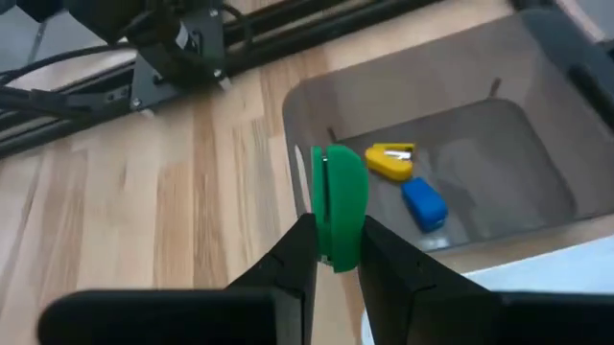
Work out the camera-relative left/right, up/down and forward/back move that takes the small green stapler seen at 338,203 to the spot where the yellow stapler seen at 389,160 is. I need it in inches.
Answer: 2.2 inches to the right, 0.7 inches up, 6.3 inches forward.
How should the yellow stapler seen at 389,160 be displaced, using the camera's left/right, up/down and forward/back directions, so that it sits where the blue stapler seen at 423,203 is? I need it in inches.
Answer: 0.7 inches to the right, 1.3 inches down, 1.0 inches back.
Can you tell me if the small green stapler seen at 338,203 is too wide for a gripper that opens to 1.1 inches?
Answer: No.
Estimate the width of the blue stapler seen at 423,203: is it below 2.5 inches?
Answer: Yes.
